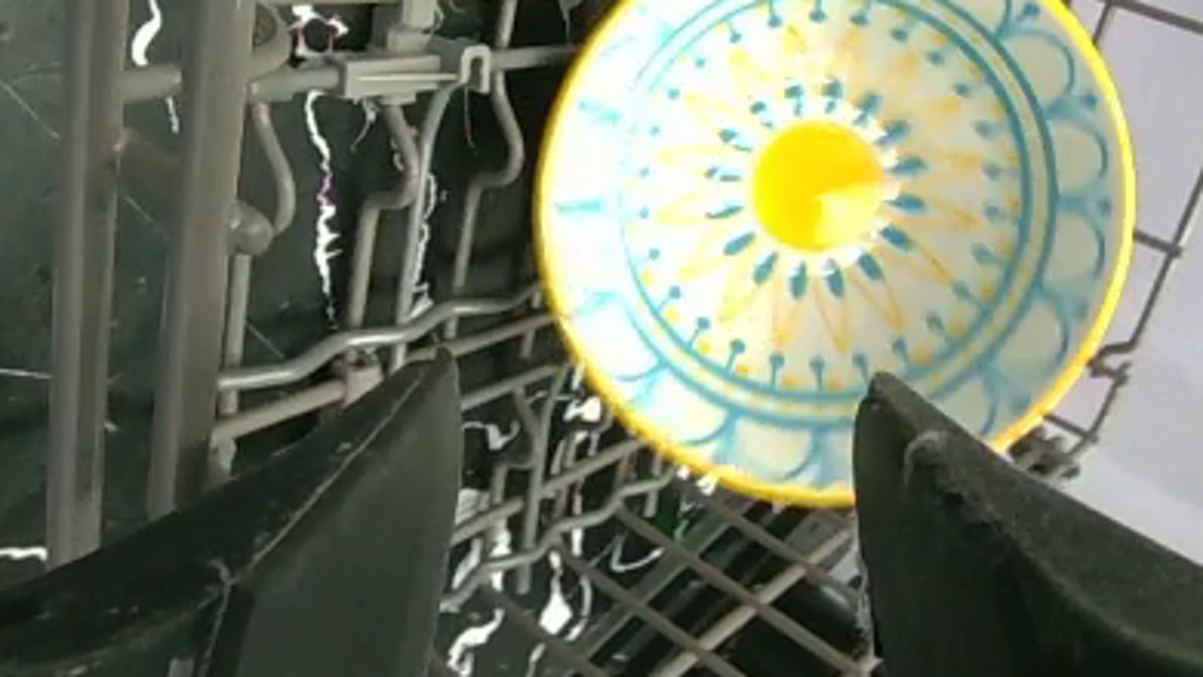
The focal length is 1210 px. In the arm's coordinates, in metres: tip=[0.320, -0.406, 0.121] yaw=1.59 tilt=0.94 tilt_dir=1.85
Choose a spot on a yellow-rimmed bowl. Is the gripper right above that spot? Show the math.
Yellow-rimmed bowl: pixel (835, 204)
Spot straight below the gripper: (174, 115)
Gap right in the picture ≈ 0.117 m
Gap up in the picture ≈ -0.060 m
Picture right, in the arm's axes = (cos(yaw), sin(yaw)) = (cos(1.59), sin(1.59)) = (-0.019, 1.000)
Picture up, in the arm's axes = (-sin(yaw), cos(yaw)) = (-1.000, -0.019)
Move = gap right * picture right + gap up * picture up = 0.117 * (-0.019, 1.000) + (-0.060) * (-1.000, -0.019) = (0.058, 0.118) m
Target = tip + move = (0.320, -0.406) + (0.058, 0.118) = (0.378, -0.288) m
Distance to move = sqrt(0.058^2 + 0.118^2) = 0.131 m
Lined up (within 0.02 m)? 0.131 >= 0.02, so no
